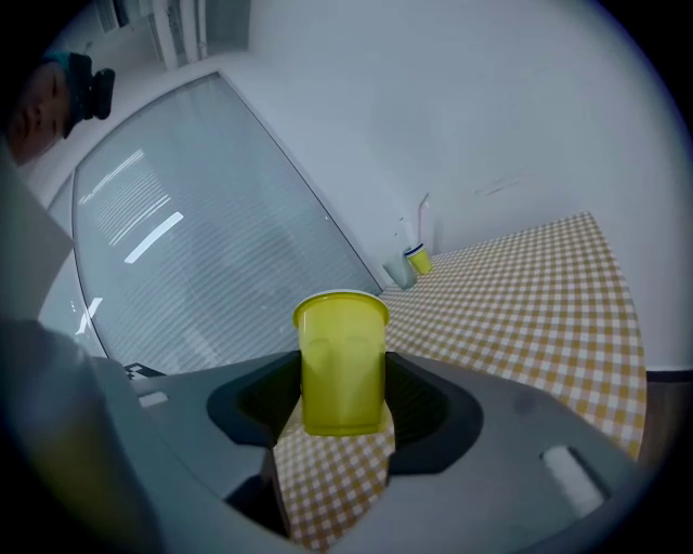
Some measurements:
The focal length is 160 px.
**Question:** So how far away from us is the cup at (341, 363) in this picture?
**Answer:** Roughly 8.4 centimeters

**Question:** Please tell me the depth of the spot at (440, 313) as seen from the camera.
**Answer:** Roughly 30.3 centimeters

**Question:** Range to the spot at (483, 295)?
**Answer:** Roughly 25.3 centimeters

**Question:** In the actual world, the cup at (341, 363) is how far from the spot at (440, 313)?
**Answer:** Roughly 29.5 centimeters

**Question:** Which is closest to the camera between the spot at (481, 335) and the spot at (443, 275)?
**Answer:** The spot at (481, 335)

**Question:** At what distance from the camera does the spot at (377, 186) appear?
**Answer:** Roughly 59.5 centimeters

